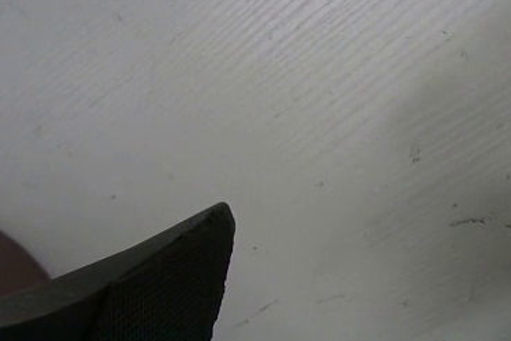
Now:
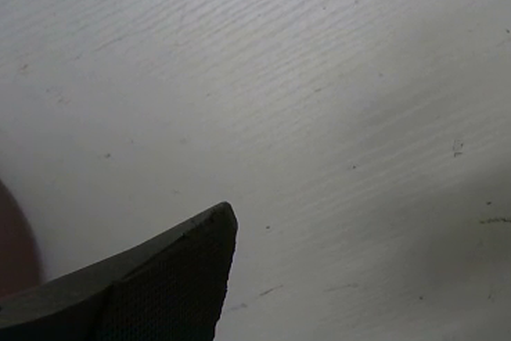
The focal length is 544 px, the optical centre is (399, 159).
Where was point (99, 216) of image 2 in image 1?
[115, 251]
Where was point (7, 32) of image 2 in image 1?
[21, 101]
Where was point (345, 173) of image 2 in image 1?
[315, 191]
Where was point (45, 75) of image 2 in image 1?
[54, 133]
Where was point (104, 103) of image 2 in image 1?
[103, 151]
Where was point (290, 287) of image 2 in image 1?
[283, 302]
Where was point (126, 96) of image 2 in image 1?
[120, 143]
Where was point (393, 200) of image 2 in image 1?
[363, 211]
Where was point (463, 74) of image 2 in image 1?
[408, 81]
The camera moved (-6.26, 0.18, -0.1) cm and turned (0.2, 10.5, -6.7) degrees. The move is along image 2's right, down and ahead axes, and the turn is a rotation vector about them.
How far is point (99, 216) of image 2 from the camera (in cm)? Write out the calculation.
In image 1: (115, 251)
Lens distortion: small
Corrected for the turn = (115, 251) rotated by (-0.2, -10.5, 6.7) degrees = (-38, 220)
Shift in x = -38 - 99 = -137 px
Pixels from centre = -38 - 399 = -437 px
Depth = (focal length * move right - pixels from centre * move ahead) / shift = (544 * (-6.26) - (-437) * (-0.1)) / (-137) = (-3405.44 - 43.7) / (-137) = -3449.14 / (-137) = 25.2 cm
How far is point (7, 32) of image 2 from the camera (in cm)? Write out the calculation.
In image 1: (21, 101)
Lens distortion: too large to triangulate
Depth by eye ≈ 23.8 cm
